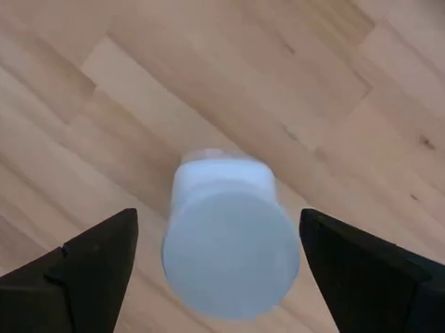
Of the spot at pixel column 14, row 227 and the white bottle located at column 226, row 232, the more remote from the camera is the spot at pixel column 14, row 227.
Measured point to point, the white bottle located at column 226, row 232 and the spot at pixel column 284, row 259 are 0.7 in apart.
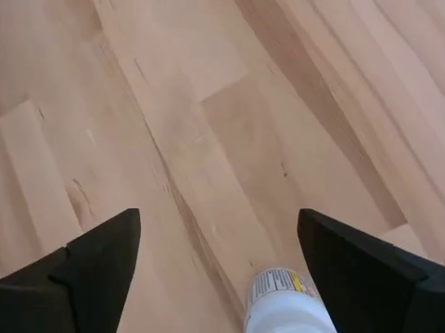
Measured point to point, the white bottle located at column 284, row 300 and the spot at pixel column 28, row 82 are 11.1 in apart.
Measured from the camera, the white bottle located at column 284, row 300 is 6.4 in away.
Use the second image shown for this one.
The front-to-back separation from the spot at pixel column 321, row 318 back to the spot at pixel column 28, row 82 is 4.3 in.
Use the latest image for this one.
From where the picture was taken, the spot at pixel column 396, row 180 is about 8.9 in away.
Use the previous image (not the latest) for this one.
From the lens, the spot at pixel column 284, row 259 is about 3.5 in away.
